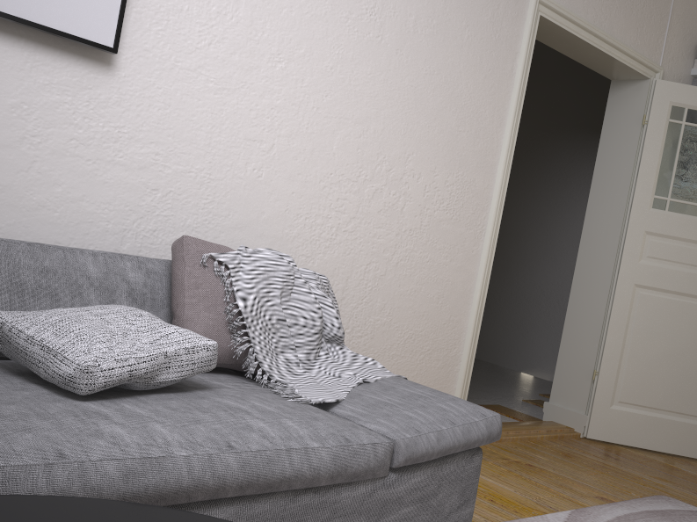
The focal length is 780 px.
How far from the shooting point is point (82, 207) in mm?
2567

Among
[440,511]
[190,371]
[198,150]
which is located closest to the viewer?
[190,371]

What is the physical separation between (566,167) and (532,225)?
0.63 metres

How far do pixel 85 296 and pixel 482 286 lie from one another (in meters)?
2.06

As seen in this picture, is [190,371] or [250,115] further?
[250,115]

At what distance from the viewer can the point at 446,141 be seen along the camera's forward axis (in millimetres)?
3529

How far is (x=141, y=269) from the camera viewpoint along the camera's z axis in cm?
238

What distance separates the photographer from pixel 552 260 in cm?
707

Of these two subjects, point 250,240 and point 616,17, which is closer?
point 250,240

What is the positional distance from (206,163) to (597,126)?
4.99 meters

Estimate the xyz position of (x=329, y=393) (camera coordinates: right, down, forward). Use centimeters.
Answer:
(-5, 38, 223)

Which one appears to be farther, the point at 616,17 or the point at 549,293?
the point at 549,293

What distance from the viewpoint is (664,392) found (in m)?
4.46

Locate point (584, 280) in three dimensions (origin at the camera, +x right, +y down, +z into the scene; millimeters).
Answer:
(1450, 121, 4677)

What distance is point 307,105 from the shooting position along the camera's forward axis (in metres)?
3.04

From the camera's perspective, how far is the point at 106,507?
1208 millimetres

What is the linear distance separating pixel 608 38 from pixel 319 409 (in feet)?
9.89

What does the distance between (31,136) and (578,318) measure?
3328 millimetres

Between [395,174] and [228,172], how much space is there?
810 millimetres

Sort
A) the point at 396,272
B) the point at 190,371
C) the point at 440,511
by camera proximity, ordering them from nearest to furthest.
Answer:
the point at 190,371, the point at 440,511, the point at 396,272

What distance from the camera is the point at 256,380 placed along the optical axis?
7.40ft

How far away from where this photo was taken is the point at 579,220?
690cm

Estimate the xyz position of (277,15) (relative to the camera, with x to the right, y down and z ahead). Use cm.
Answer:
(-26, -90, 291)
